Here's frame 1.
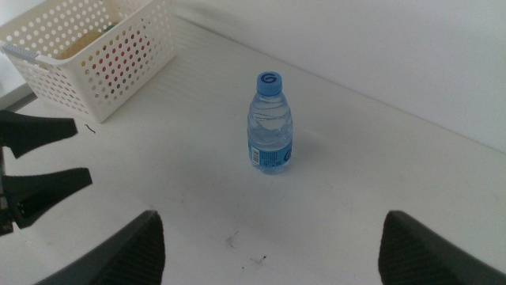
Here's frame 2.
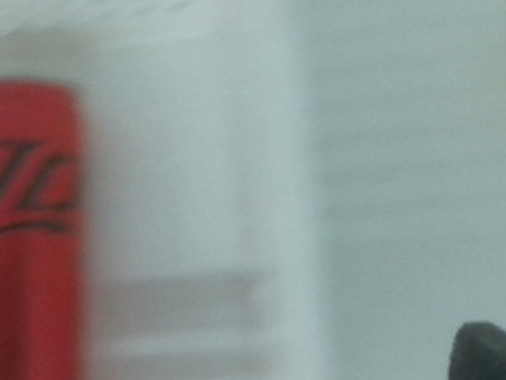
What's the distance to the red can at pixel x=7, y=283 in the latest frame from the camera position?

26.1 cm

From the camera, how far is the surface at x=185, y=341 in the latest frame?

33.2 cm

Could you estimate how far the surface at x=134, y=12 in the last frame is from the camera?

32.7 cm

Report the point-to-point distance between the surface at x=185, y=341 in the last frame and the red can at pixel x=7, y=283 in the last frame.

9.4 cm

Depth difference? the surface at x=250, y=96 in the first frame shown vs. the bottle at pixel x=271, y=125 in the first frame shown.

21.2 cm

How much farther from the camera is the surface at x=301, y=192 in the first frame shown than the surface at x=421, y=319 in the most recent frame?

19.4 cm

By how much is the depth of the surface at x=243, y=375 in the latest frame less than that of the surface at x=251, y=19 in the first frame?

39.0 cm

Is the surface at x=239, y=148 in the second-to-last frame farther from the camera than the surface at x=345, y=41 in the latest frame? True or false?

true

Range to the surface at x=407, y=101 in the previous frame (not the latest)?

61.5 cm

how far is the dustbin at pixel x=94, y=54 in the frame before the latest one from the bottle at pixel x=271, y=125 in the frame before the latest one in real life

29.3 cm

